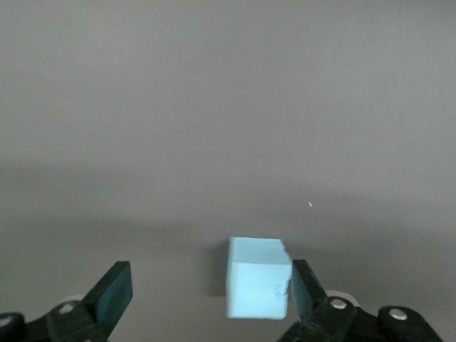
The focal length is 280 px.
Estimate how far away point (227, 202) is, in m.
0.325
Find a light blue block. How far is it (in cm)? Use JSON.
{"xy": [258, 278], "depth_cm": 28.3}
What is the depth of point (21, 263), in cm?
33.1
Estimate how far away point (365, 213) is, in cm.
33.4
